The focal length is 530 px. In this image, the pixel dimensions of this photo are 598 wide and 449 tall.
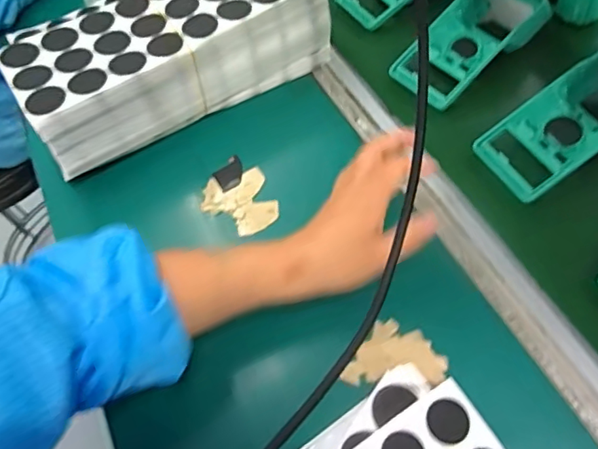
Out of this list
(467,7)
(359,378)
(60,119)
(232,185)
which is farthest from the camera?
(467,7)

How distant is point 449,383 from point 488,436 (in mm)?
42

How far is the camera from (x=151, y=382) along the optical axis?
380 millimetres

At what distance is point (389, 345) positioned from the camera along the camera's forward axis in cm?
41.8

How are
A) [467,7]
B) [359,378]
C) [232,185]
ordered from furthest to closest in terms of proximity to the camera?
[467,7]
[232,185]
[359,378]

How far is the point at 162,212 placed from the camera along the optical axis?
55.4 cm

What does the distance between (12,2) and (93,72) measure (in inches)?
11.43

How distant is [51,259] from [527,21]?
1.631 feet

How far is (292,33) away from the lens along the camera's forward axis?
538 millimetres

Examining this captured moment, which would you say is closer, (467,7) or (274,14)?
(274,14)

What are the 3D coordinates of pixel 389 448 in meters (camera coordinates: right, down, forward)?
(0.062, 0.152, 0.369)

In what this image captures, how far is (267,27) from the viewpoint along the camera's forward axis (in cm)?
51.8

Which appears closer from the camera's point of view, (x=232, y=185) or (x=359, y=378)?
(x=359, y=378)

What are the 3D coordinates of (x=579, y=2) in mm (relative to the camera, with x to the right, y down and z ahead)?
(320, -253, 556)

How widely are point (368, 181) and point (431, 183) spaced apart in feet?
0.40

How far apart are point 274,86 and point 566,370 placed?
0.39 meters

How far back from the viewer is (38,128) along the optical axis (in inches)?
18.26

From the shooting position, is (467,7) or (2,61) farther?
(467,7)

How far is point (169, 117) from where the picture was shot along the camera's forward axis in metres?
0.53

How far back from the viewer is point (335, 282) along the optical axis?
385 mm

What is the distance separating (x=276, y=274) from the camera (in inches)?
15.29

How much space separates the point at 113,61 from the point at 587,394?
488 millimetres

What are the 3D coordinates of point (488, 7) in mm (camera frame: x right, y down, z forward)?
(231, -265, 607)
